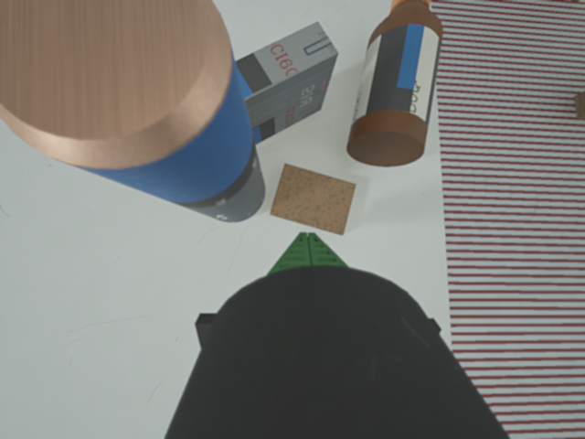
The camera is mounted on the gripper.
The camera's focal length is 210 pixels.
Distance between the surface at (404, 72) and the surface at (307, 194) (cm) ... 10.2 cm
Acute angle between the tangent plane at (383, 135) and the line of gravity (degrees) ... 1°
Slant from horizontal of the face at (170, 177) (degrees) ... 90°
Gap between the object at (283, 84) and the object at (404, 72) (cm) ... 2.4 cm
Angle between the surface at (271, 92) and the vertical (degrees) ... 1°
